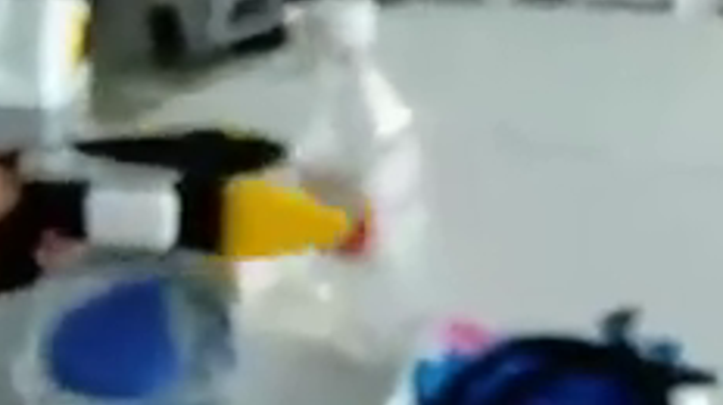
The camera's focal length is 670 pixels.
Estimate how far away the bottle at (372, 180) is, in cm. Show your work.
Physical size ~ 5.6 cm
Endpoints: (300, 180), (422, 180)
Size in pixels = 422 - 300 = 122 px
Depth = focal length * physical size / size in pixels = 670 * 5.6 / 122 = 30.8 cm
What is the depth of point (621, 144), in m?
0.542
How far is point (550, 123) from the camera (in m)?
0.599
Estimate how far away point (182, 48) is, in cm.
440.4
